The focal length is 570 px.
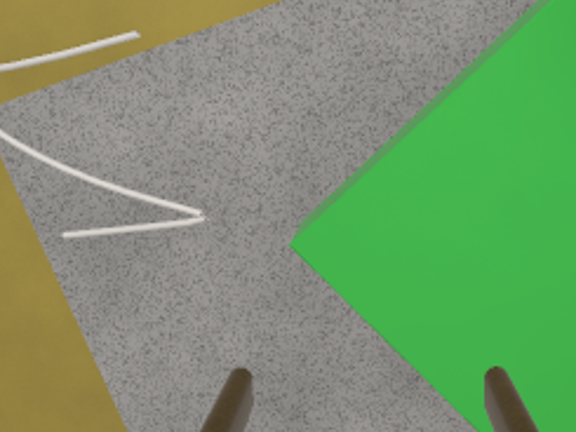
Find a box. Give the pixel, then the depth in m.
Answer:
(546, 231), 0.207 m

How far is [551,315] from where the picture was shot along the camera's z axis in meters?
0.217

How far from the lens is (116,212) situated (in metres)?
0.277

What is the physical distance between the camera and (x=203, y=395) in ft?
0.973

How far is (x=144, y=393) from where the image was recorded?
0.991 ft

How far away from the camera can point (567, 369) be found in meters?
0.222

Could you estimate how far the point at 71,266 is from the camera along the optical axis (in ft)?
0.949

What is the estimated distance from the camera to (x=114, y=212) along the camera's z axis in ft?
0.909
